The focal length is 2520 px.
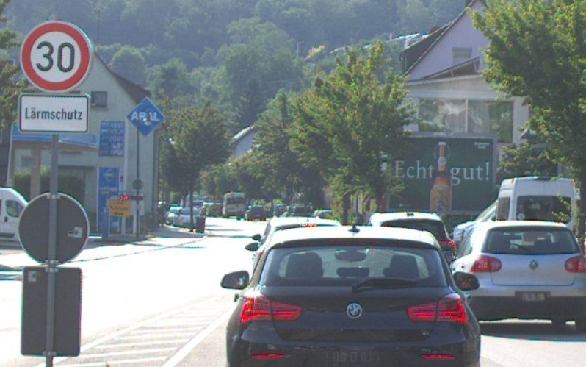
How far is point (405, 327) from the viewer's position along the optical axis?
16.4 m

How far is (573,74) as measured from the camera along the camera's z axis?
4838 cm

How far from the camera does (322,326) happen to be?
54.1ft

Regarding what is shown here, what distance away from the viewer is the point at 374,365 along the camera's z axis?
16.4 meters

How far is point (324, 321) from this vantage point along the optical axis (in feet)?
53.5

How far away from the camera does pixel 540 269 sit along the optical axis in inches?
1265

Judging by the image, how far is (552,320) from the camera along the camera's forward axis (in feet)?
106
